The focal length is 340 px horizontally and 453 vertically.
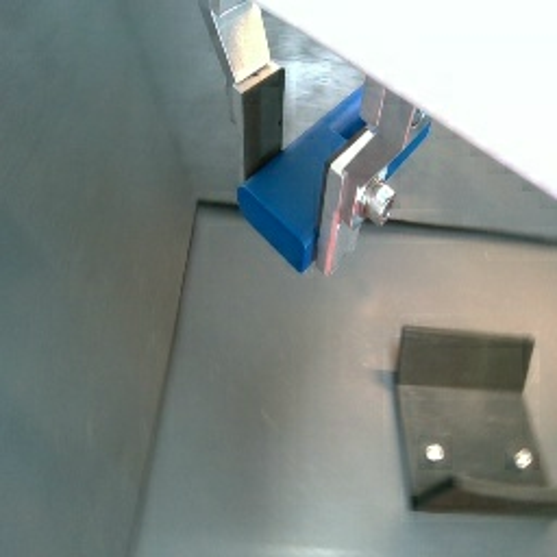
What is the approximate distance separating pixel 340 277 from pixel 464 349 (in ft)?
0.409

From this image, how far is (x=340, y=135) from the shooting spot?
6.61 inches

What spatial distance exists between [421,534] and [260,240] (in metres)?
0.248

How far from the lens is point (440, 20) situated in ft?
0.212

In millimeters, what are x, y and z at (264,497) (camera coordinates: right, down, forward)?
(-6, 126, 264)

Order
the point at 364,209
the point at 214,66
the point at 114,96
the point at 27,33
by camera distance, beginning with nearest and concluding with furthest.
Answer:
the point at 364,209
the point at 27,33
the point at 114,96
the point at 214,66

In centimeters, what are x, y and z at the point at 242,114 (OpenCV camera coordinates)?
(-1.2, -4.9, 13.4)

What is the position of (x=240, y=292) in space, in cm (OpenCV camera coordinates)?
(-3.2, 0.9, 34.3)

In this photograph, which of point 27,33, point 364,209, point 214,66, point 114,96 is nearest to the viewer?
point 364,209

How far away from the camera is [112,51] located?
1.070 feet

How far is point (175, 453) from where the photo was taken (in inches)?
10.74

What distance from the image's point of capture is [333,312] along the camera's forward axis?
34.0cm

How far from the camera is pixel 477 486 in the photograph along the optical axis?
0.215 m

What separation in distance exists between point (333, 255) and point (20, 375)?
0.655 feet

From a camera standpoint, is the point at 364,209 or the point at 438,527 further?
the point at 438,527

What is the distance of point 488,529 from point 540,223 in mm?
277

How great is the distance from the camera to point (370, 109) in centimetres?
11.0

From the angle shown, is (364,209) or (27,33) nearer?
(364,209)

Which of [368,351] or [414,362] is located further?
[368,351]

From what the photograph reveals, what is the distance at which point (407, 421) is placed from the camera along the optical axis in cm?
29.0

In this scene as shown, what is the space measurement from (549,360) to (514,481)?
116 millimetres

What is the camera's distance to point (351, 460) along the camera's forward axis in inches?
11.03

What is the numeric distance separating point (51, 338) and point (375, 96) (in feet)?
0.746
